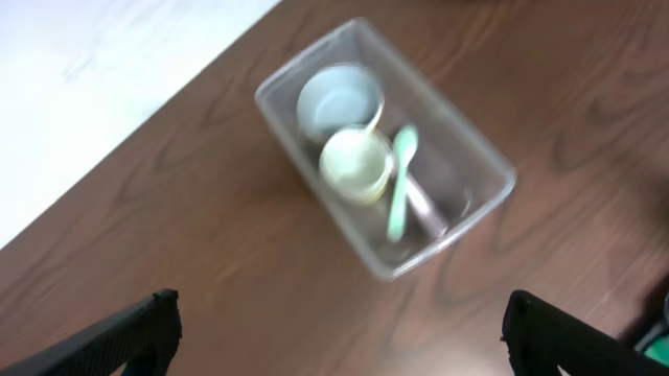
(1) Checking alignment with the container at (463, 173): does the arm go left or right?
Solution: Right, as far as I can tell.
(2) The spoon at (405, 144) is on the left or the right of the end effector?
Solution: It's right for the spoon at (405, 144).
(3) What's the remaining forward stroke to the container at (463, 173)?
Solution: It's 0.369 metres.
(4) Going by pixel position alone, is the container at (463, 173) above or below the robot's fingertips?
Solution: In the photo, the container at (463, 173) is above the robot's fingertips.
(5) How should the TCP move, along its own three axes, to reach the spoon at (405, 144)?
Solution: Move the gripper 0.099 metres right, 0.087 metres down and 0.401 metres forward.
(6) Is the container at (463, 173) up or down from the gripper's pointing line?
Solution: It's down.
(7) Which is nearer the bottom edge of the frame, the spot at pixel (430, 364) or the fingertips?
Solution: The spot at pixel (430, 364) is nearer the bottom of the frame than the fingertips.
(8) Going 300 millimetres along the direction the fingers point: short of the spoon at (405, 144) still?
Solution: yes
